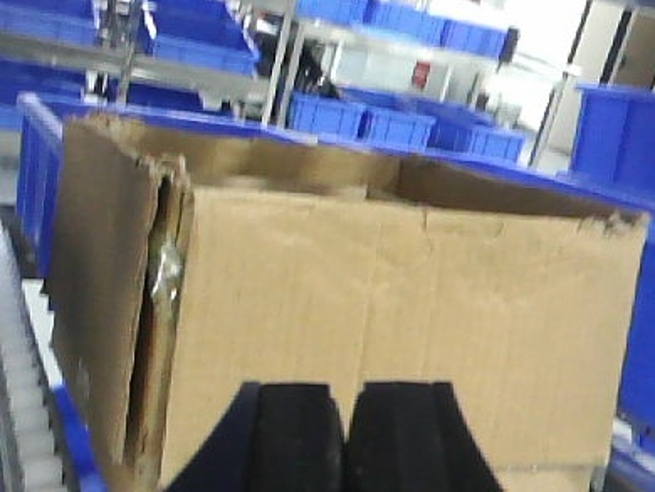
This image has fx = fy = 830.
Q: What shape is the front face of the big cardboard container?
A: The front face is roughly rectangular.
Q: Distance of the spot at [311, 157] relative to the box seen at [366, 313]? No need to be exact.
A: Approximately 356mm.
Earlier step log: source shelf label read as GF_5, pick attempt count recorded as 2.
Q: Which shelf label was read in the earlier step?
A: The shelf label read earlier was GF_5.
Q: Is it the spot at [20, 180] or the spot at [136, 376] that's closer to the camera?
A: The spot at [136, 376].
Q: Along the viewing direction, how far away is the box seen at [366, 313]? No need to be exact.
A: Approximately 452mm.
Q: Identify the one closer to the camera: the spot at [311, 157] or the spot at [397, 445].
A: The spot at [397, 445].
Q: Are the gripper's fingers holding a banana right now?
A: No, there is no banana in the gripper's fingers.
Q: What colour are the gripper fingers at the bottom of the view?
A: The gripper fingers are black.
